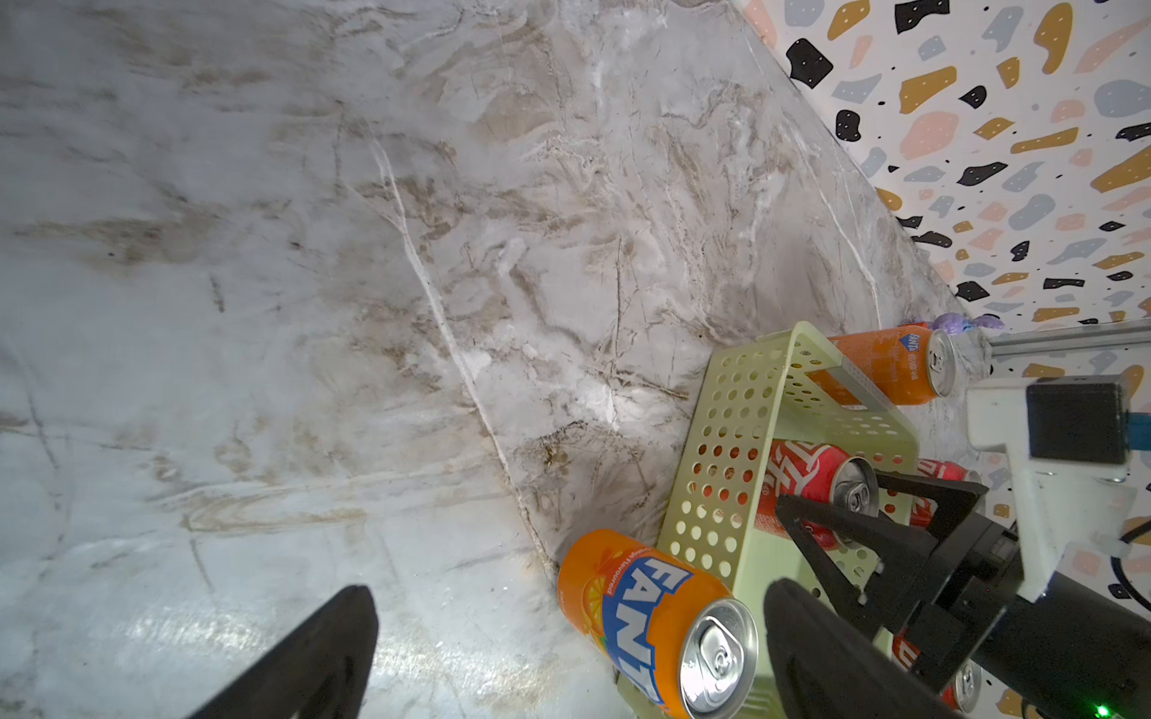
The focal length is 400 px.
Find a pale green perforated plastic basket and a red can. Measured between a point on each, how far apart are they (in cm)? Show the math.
Pale green perforated plastic basket: at (761, 400), depth: about 28.9 cm
Red can: at (809, 470), depth: about 24.9 cm
Difference in the image plane: about 4.0 cm
Depth difference = 28.9 - 24.9 = 4.0 cm
Distance = sqrt(difference in the image plane^2 + depth difference^2) = sqrt(4.0^2 + 4.0^2) = 5.7 cm
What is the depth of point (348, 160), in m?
0.228
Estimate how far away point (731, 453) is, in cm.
29.5
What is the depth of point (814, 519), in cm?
23.5
